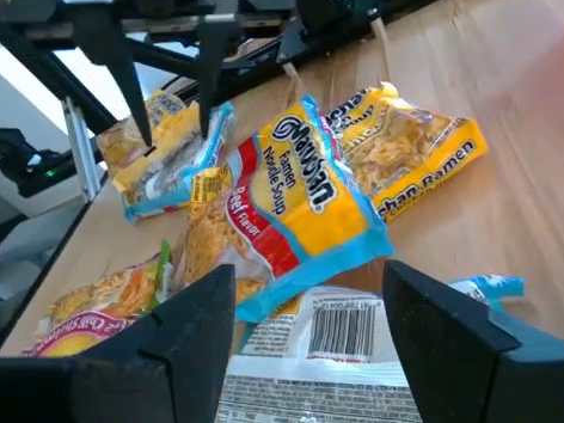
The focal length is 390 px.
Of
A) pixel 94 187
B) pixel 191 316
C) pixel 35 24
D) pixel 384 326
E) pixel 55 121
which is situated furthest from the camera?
pixel 55 121

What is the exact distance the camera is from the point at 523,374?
0.054 metres

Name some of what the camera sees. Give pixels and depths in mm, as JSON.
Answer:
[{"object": "silvery packet", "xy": [332, 336], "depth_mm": 169}]

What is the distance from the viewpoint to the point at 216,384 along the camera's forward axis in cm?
8.7

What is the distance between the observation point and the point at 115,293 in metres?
0.289

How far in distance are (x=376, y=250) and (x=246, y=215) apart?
0.248 feet

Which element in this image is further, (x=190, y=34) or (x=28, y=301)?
(x=28, y=301)

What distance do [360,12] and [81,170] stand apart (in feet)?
1.384

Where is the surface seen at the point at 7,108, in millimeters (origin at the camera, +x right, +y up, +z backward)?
(-1763, 664, -2424)

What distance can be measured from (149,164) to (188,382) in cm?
34.3

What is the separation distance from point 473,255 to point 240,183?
0.140 m

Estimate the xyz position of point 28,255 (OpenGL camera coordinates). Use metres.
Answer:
(-0.525, -0.090, -0.783)

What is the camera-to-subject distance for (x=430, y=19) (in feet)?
1.239

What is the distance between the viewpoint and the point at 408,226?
0.229 m

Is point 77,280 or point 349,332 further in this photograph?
point 77,280

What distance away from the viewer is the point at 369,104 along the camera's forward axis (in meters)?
0.268

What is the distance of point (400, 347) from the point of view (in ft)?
0.303

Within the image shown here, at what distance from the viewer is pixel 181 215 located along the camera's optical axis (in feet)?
1.238
